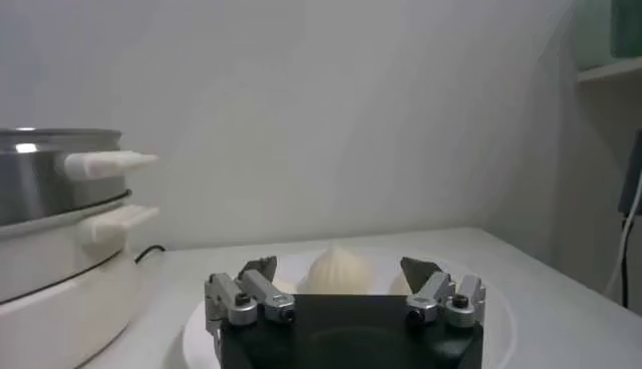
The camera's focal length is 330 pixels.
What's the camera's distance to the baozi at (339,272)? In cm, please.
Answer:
36.6 cm
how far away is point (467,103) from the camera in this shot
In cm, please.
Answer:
64.7 cm
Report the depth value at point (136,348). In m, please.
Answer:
0.334 m
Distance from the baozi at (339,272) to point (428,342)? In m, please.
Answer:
0.240 m
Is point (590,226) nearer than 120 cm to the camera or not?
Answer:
Yes
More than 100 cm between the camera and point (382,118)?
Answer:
No
